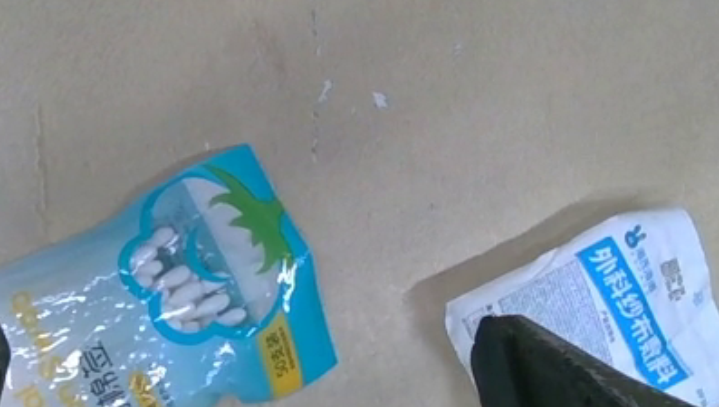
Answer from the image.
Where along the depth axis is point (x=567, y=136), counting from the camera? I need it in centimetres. 32.4 cm
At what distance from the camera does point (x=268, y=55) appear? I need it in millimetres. 282 mm
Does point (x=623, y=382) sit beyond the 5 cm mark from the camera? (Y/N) Y
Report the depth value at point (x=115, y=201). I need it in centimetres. 26.7 cm
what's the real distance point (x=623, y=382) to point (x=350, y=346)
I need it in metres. 0.193 m
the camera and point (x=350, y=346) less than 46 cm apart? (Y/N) Y
